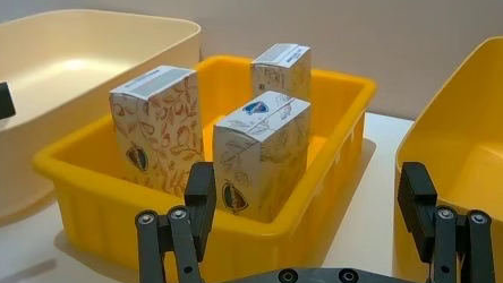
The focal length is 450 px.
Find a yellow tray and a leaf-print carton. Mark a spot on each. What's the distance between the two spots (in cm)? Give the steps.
Yellow tray: at (492, 136), depth ≈ 43.1 cm
Leaf-print carton: at (155, 108), depth ≈ 30.6 cm
Difference in the image plane ≈ 29.3 cm
Depth difference = 43.1 - 30.6 = 12.5 cm
Distance = √(difference in the image plane² + depth difference²) = √(29.3² + 12.5²) = 31.9 cm
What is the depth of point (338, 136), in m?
0.322
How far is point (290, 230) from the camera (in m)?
0.231
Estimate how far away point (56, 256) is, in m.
0.302
